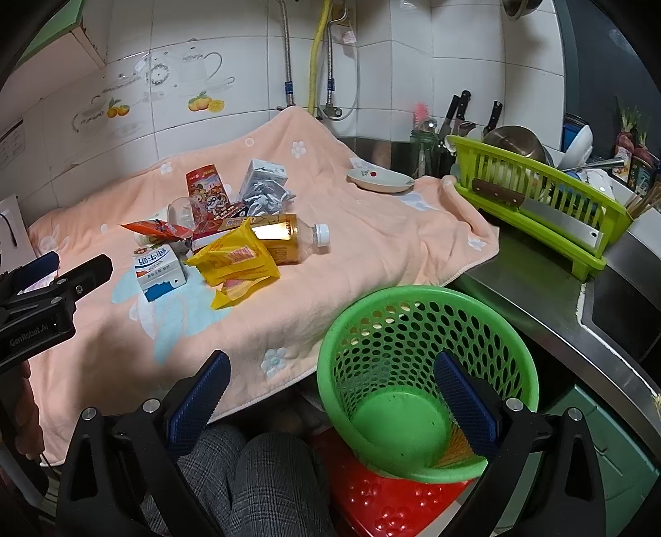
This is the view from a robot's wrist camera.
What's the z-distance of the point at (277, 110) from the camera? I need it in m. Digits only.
0.604
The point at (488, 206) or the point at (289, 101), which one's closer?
point at (488, 206)
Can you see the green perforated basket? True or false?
True.
